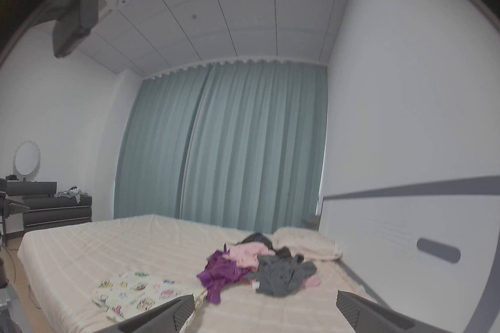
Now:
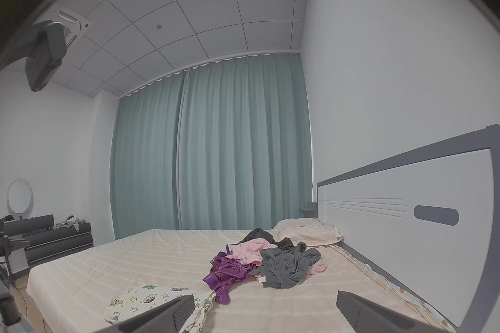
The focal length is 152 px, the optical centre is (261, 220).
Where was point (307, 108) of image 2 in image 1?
[326, 121]
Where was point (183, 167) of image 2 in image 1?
[194, 158]
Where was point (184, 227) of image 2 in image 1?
[184, 217]
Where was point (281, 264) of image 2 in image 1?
[277, 272]
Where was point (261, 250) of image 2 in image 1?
[259, 255]
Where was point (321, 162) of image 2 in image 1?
[331, 178]
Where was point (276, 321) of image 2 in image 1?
[264, 329]
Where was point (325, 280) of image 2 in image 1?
[317, 295]
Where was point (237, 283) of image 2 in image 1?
[230, 284]
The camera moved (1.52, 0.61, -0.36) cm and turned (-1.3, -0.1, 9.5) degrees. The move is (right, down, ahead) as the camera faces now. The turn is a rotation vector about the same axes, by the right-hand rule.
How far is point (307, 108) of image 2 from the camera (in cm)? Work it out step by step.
In image 1: (326, 121)
Lens distortion: too large to triangulate
Estimated depth ≈ 161.9 cm
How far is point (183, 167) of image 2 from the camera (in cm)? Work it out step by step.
In image 1: (194, 158)
Lens distortion: too large to triangulate
Estimated depth ≈ 182.0 cm
